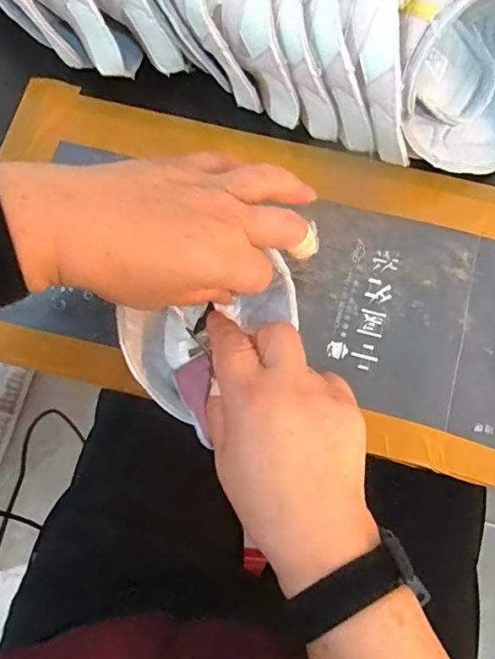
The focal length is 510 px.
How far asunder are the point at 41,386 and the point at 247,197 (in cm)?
95.7

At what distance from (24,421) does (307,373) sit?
94.0 cm

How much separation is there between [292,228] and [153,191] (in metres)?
0.08

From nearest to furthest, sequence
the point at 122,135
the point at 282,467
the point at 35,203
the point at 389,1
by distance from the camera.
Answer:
the point at 35,203
the point at 282,467
the point at 389,1
the point at 122,135

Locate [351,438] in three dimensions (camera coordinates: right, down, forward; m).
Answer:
(0.059, 0.060, 0.283)

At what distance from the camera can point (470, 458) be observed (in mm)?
312

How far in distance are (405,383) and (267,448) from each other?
0.12 metres

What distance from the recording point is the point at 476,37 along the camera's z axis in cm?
34.0

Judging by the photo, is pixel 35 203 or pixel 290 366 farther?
pixel 290 366

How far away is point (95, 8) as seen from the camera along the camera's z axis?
1.122ft

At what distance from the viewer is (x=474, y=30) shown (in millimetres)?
338

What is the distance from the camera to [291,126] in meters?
0.38

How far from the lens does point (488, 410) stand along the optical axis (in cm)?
32.0

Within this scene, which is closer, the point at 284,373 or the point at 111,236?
the point at 111,236

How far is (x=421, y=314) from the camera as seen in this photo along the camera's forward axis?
13.26 inches

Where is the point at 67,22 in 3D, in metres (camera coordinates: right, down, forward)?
(-0.125, -0.215, 0.369)

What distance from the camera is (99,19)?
0.35 metres

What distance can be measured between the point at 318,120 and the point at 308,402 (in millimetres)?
208

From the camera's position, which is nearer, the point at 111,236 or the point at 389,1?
the point at 111,236

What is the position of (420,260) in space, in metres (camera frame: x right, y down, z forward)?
(0.119, -0.048, 0.349)

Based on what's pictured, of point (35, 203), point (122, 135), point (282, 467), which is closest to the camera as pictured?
point (35, 203)

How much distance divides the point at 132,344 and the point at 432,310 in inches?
7.66

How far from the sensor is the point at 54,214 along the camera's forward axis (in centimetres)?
23.2
